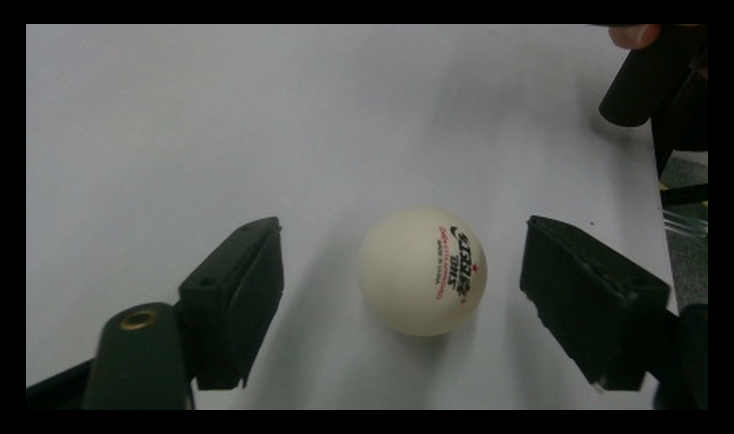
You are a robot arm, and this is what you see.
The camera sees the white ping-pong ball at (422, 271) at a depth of 4 inches.
